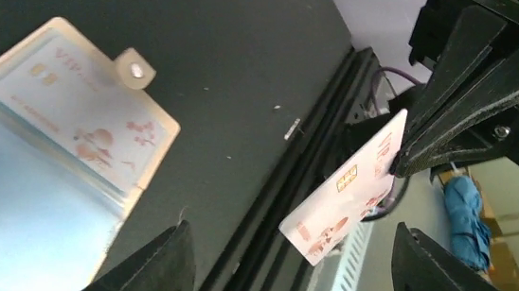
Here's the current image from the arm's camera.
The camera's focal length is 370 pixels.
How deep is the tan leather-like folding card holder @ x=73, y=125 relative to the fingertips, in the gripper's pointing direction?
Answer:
~10.9 cm
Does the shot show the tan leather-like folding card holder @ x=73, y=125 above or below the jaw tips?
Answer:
above
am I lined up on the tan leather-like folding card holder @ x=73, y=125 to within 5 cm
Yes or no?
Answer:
no
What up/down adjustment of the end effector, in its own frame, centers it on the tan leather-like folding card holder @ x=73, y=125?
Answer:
down 2.1 cm
